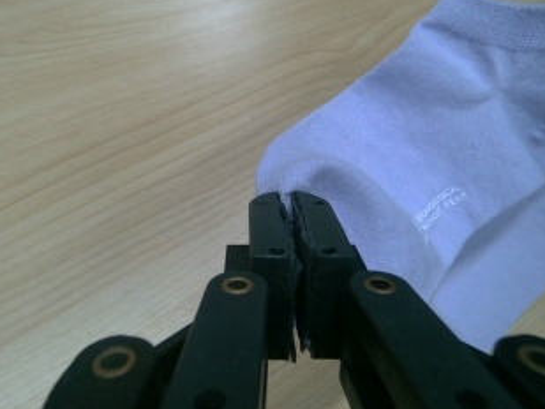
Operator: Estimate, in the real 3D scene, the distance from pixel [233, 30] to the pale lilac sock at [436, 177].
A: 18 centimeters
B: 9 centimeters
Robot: A
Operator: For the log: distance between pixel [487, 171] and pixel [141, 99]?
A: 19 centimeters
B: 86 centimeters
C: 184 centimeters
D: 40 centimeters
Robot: A
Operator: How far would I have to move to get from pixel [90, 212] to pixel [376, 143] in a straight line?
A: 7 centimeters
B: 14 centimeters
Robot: B
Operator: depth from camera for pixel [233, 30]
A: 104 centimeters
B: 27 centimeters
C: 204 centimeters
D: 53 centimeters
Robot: B
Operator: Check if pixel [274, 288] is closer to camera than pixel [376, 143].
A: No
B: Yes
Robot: B
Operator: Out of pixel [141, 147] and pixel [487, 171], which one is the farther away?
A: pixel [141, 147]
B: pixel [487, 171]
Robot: A
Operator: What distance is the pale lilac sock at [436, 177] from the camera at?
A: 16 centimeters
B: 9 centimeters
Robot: A
